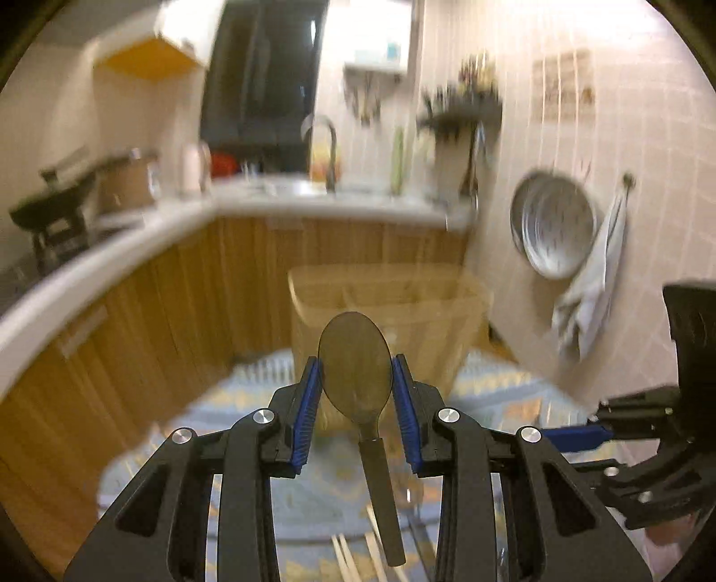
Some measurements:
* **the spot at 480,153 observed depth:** 857 millimetres.
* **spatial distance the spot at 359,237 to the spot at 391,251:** 148 millimetres.
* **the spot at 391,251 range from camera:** 1098 millimetres.
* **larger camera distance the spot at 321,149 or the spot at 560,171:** The spot at 321,149.
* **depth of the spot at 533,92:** 569 millimetres.
